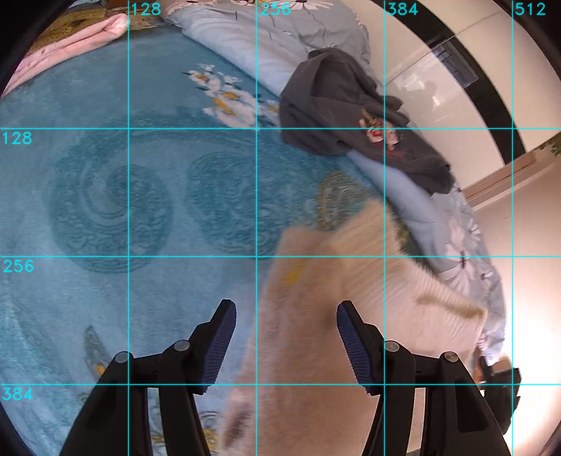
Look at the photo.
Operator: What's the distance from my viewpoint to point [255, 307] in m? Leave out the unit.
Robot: 0.160
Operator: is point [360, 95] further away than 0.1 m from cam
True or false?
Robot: True.
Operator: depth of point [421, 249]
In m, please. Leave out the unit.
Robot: 0.369
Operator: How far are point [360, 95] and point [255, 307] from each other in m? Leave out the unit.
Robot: 0.386
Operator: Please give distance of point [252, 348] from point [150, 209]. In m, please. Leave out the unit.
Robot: 0.131
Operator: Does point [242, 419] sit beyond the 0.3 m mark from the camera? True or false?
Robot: False.
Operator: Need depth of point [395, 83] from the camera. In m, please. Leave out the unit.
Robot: 1.040
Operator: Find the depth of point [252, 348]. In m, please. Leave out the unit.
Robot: 0.145
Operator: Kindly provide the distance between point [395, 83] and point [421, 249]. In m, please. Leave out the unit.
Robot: 1.436
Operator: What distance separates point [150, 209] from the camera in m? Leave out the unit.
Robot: 0.141
